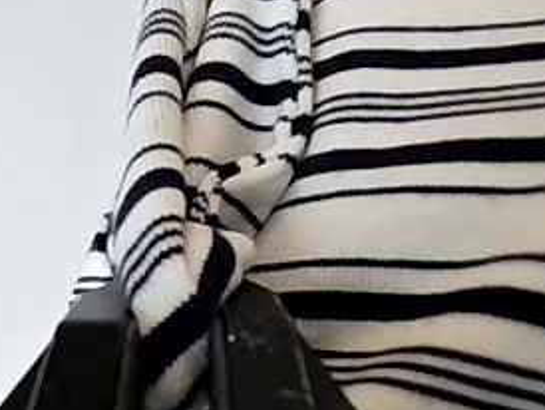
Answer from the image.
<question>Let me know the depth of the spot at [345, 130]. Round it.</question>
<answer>about 0.12 meters</answer>
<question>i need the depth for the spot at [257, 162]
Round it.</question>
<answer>about 0.11 meters</answer>
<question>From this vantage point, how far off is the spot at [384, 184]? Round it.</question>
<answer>about 0.11 meters</answer>
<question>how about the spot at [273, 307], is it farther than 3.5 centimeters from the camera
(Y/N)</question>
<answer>Y</answer>
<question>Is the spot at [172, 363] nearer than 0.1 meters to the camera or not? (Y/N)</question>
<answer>Y</answer>
